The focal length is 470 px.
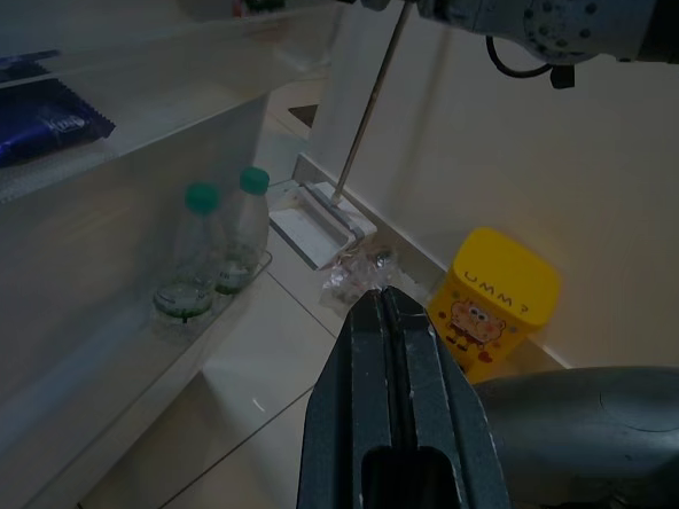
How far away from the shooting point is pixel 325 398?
0.074 m

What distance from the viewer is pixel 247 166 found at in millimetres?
450

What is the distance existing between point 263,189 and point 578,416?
0.974 feet

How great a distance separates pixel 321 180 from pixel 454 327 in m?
0.443

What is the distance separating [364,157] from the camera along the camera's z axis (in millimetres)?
1023

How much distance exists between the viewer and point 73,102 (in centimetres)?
17.3

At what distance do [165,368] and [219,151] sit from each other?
0.199 metres

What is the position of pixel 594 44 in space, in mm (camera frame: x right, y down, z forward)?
(131, -108, 235)

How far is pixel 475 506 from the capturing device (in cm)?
6.0

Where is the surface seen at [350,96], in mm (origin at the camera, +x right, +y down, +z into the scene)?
(23, -330, 978)

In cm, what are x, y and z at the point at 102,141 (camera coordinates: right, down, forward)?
(-9.2, -4.4, 18.3)

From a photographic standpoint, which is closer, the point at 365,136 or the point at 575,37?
the point at 575,37

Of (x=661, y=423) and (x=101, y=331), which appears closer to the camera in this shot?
(x=661, y=423)

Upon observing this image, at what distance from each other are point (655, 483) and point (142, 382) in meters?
0.376

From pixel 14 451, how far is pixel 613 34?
18.24 inches

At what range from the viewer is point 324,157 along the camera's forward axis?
1.058 metres

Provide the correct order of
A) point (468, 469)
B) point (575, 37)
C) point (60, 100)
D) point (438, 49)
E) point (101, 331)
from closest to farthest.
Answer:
point (468, 469)
point (60, 100)
point (575, 37)
point (101, 331)
point (438, 49)

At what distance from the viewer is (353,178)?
1.052 metres

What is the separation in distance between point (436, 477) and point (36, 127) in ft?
0.552

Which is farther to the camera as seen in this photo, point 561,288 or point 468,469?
point 561,288

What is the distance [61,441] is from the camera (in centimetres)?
35.9

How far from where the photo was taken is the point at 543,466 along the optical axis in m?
0.228

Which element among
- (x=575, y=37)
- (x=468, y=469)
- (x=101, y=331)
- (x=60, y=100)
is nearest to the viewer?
(x=468, y=469)
